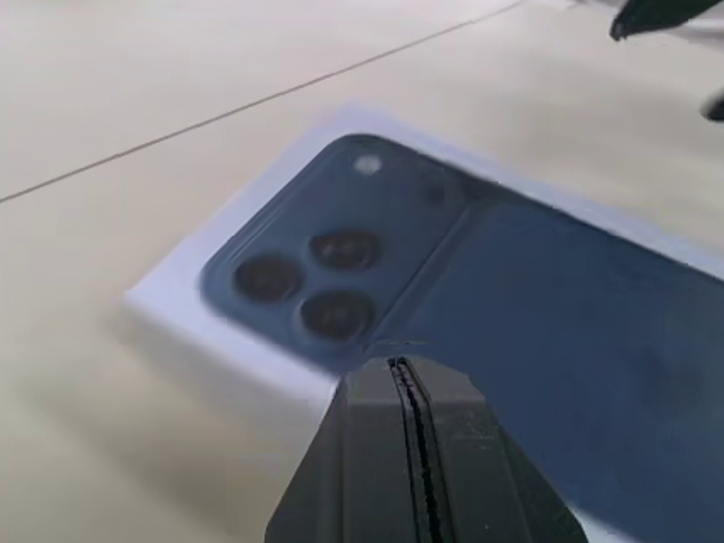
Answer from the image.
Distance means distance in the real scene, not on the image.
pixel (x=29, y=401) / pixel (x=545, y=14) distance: 52 cm
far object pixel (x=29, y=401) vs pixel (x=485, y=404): pixel (x=29, y=401)
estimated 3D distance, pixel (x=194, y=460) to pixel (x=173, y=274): 6 cm
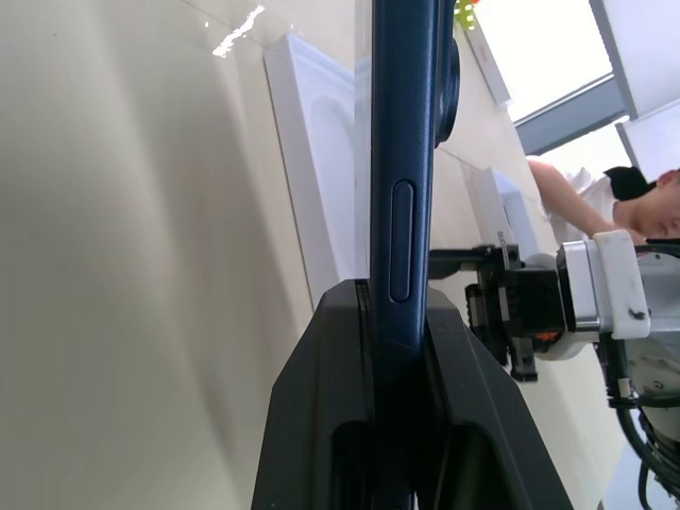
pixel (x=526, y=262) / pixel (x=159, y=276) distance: 20 cm
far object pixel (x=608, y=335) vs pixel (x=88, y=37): pixel (x=608, y=335)
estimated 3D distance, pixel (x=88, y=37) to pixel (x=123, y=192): 7 cm
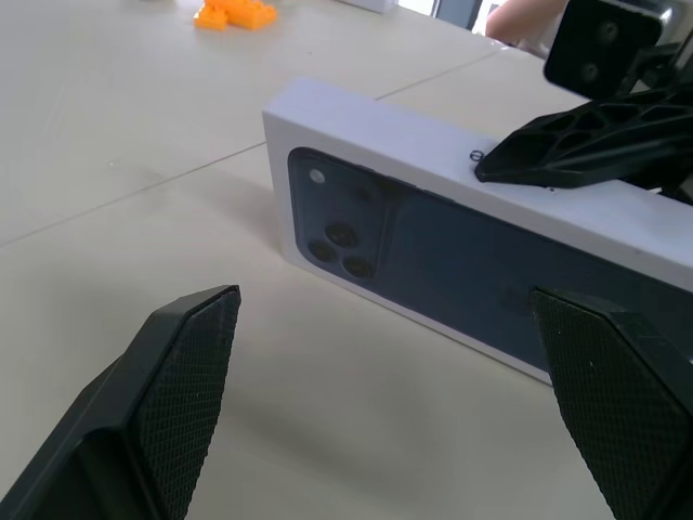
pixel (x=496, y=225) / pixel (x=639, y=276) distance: 4 cm
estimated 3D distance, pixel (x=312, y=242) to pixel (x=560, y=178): 11 cm
